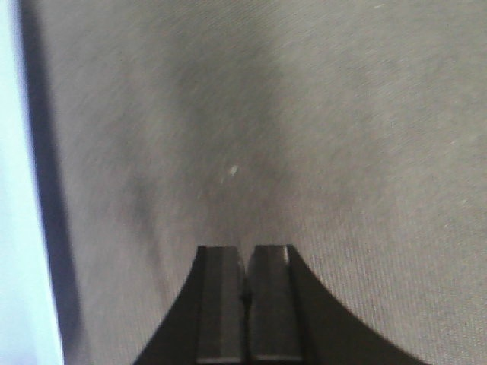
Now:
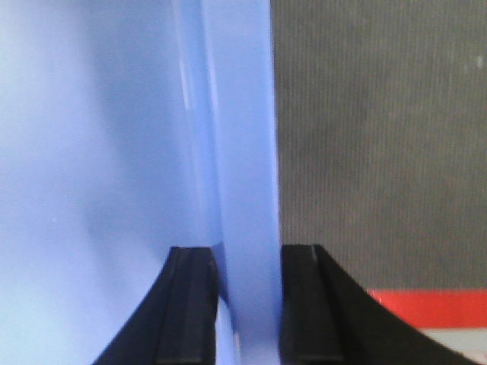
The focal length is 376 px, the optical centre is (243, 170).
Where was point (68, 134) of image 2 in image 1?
out of view
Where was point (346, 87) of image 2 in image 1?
[106, 220]
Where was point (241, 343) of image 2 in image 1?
out of view
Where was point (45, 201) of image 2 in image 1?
out of view
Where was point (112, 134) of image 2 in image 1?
out of view
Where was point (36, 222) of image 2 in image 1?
out of view
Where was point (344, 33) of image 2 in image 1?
[92, 175]
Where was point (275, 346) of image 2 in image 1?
out of view
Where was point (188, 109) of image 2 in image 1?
out of view
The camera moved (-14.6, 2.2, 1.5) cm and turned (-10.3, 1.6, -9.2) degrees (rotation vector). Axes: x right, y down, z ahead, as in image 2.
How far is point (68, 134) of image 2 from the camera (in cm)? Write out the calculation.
Match in image 1: out of view, so can't triangulate
Depth by eye ≈ 13.6 cm
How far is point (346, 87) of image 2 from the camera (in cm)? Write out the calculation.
Match in image 1: (106, 220)
Lens distortion: small
Without the rotation = (106, 220) rotated by (10.3, -1.6, 9.2) degrees = (93, 129)
Shift in x = 93 - 346 = -253 px
Pixels from centre = 93 - 243 = -150 px
Depth = (focal length * move right - pixels from centre * move ahead) / shift = (376 * (-14.6) - (-150) * 1.5) / (-253) = (-5489.6 - (-225)) / (-253) = -5264.6 / (-253) = 20.8 cm
